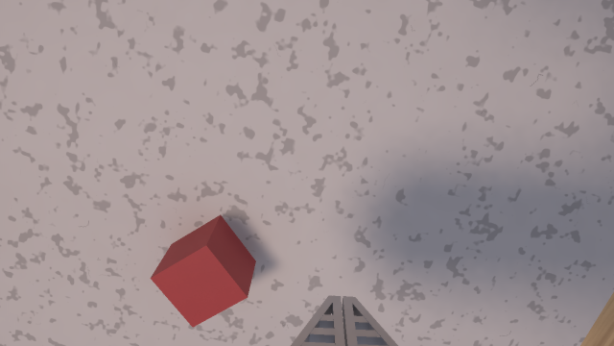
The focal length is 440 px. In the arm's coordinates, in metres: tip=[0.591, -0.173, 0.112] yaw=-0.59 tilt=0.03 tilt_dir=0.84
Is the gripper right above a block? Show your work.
Block: at (205, 272)
Going straight down, the gripper lands at: (332, 208)
Gap right in the image ≈ -0.055 m
Gap up in the image ≈ -0.019 m
Image right, in the arm's axes = (cos(yaw), sin(yaw)) = (cos(-0.59), sin(-0.59)) = (0.831, -0.556)
Image up, in the arm's axes = (-sin(yaw), cos(yaw)) = (0.556, 0.831)
Move = gap right × image right + gap up × image up = -0.055 × (0.831, -0.556) + (-0.019) × (0.556, 0.831) = (-0.056, 0.015) m
Target = tip + move = (0.591, -0.173) + (-0.056, 0.015) = (0.535, -0.158) m
Length of the move = √((-0.056)² + 0.015²) = 0.058 m
Lined up (within 0.02 m)? 0.058 ≥ 0.02, so no
